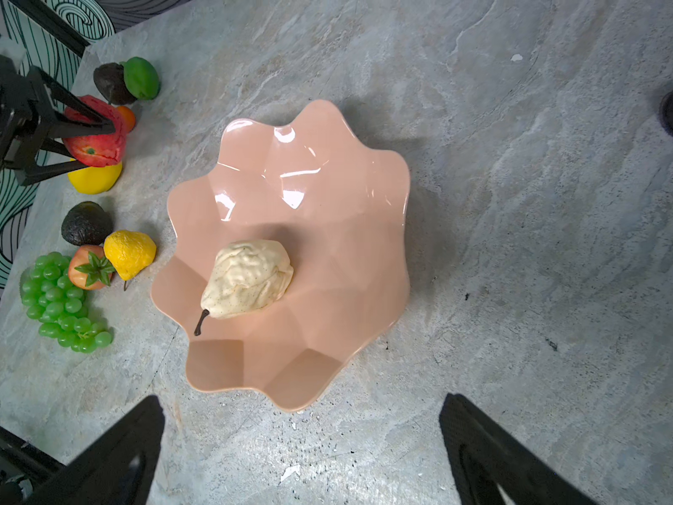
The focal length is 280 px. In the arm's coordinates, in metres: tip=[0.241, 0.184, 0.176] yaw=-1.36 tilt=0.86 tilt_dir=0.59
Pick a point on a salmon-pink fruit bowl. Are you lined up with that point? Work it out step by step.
Salmon-pink fruit bowl: pixel (296, 186)
Spot straight below the gripper: (377, 371)
Error right in the image ≈ -0.065 m
Error up in the image ≈ 0.169 m
Image right, in the arm's axes = (cos(yaw), sin(yaw)) = (cos(-1.36), sin(-1.36)) = (0.209, -0.978)
Image up, in the arm's axes = (-sin(yaw), cos(yaw)) = (0.978, 0.209)
Move = error right · image right + error up · image up = -0.065 · (0.209, -0.978) + 0.169 · (0.978, 0.209) = (0.152, 0.099) m
Target = tip + move = (0.241, 0.184) + (0.152, 0.099) = (0.393, 0.283) m
Length of the move = √(0.152² + 0.099²) = 0.181 m
Lined up (within 0.02 m)? 0.181 ≥ 0.02, so no
